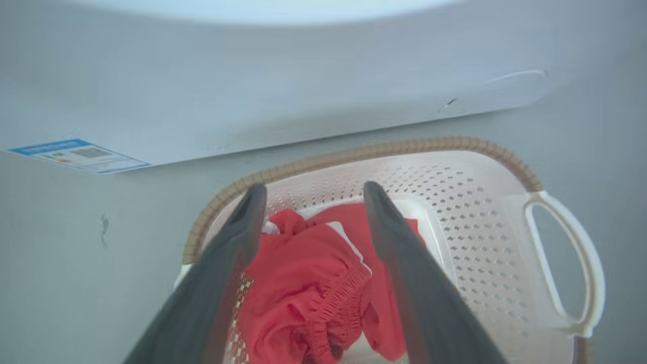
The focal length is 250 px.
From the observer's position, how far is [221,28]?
14.2cm

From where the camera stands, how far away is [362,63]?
0.191 m

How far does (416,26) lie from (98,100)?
0.241m

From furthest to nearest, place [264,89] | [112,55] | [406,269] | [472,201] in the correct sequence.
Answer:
[472,201] > [264,89] > [112,55] > [406,269]

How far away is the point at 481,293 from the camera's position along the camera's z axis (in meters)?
0.297

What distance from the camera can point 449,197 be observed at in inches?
12.35

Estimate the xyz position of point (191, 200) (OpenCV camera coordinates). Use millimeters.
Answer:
(-187, 35, 356)

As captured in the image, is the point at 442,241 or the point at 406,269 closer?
the point at 406,269

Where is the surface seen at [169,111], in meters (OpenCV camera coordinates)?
(-0.138, -0.058, 0.224)

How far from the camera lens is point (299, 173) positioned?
222 mm

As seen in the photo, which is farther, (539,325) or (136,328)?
(136,328)

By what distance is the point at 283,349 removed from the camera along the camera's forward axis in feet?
0.743

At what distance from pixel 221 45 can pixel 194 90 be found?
0.061 m

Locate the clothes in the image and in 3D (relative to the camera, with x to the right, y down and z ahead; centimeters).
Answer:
(303, 282), at (-1.8, 10.1, 23.6)

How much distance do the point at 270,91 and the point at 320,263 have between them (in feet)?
0.531

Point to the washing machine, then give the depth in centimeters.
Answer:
(252,91), 21.2 centimeters

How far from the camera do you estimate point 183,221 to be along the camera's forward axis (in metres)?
0.350

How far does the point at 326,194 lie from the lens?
297 mm

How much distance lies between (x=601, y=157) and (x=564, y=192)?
9.0 cm
